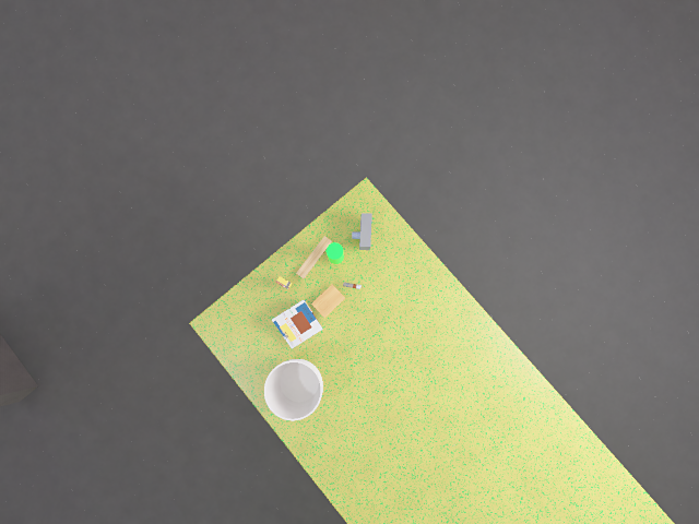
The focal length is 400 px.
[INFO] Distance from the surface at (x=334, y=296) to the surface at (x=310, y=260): 10.5 cm
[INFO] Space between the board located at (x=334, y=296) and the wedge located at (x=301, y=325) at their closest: 0.9 cm
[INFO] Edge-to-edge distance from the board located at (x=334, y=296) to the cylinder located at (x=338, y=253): 5.0 cm
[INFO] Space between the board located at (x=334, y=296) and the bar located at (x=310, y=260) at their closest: 5.7 cm
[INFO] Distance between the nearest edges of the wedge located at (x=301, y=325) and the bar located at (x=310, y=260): 5.1 cm
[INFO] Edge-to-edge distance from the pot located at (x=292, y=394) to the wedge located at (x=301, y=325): 3.0 cm
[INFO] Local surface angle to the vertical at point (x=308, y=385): 90°
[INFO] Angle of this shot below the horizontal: 83°
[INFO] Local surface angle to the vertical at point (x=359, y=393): 90°
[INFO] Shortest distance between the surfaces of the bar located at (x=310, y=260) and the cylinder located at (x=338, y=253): 1.1 cm
